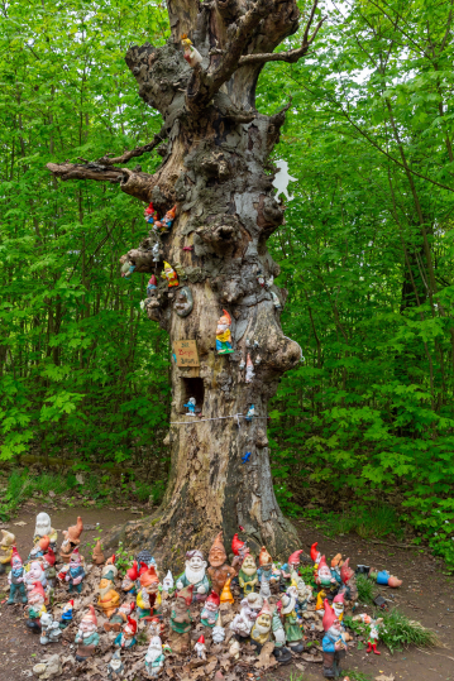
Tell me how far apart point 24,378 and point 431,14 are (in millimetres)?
6773

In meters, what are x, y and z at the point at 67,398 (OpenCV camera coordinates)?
(-1.86, 0.67, 5.72)

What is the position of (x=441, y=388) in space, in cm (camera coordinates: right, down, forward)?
(275, 61, 636)

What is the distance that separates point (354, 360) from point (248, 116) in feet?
9.76

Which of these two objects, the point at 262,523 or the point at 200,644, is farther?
the point at 262,523

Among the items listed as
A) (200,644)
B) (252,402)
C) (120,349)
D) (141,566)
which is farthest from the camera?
(120,349)

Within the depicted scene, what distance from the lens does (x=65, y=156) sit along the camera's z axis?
6.13m

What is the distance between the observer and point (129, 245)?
7.35m

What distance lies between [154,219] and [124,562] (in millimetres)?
3052

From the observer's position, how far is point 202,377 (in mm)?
4328

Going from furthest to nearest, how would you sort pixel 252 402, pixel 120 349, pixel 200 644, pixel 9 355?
pixel 9 355 > pixel 120 349 > pixel 252 402 > pixel 200 644

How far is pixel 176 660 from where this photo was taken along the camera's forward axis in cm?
309

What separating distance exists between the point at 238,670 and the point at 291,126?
6064mm

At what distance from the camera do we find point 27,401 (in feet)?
20.8

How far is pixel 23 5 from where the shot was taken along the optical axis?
6.18m

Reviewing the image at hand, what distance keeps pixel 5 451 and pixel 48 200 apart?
3231mm

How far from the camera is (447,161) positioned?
5.12 metres

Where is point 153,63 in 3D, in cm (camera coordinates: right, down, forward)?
(-74, -278, 480)

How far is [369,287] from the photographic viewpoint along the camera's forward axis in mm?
6112

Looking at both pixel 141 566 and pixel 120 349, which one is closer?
pixel 141 566

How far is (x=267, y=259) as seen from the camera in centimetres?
467

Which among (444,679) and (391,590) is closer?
(444,679)

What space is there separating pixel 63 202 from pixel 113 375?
267 cm
